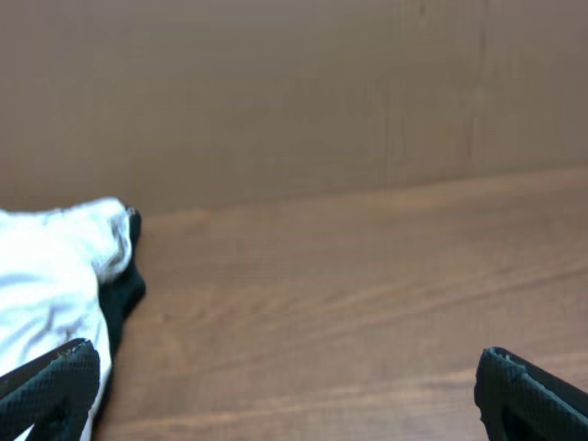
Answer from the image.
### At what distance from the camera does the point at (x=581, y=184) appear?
It's roughly 0.614 m from the lens.

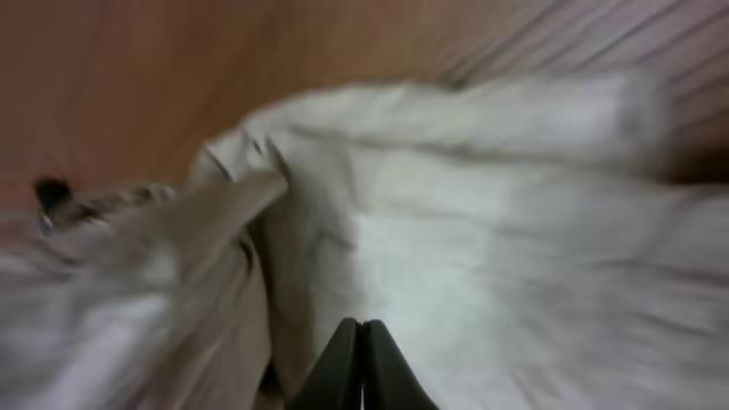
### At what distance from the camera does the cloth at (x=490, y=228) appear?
It's roughly 0.184 m from the lens.

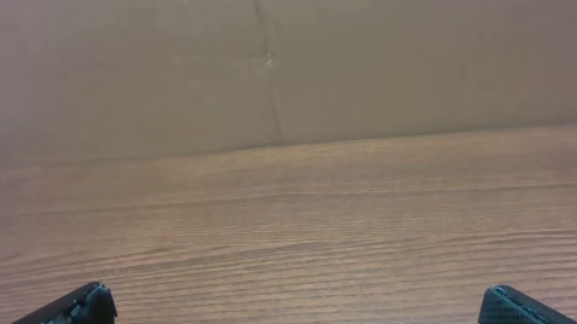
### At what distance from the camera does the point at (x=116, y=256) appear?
It's roughly 0.438 m from the lens.

